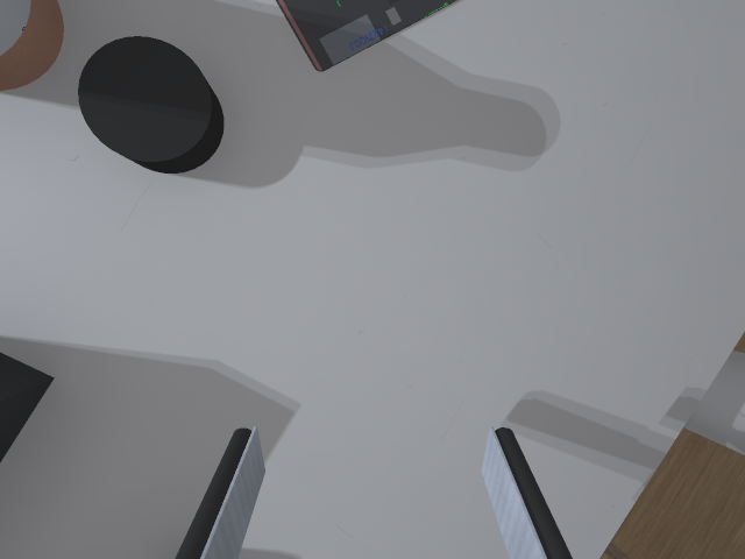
Relative to the end effector, the cap falls on the left.
For the tool tip to get to the spot at x=1, y=146, move it 14.3 centimetres to the left, 7.6 centimetres up and 7.2 centimetres forward.
The spot at x=16, y=214 sits 16.2 centimetres from the gripper's fingertips.
Pointing the TCP at the cap means moving it in the image up.
In the plane at right angles to the fingers, the tool must move to align with the spot at x=171, y=248 by 8.5 centimetres to the left and 3.6 centimetres up.
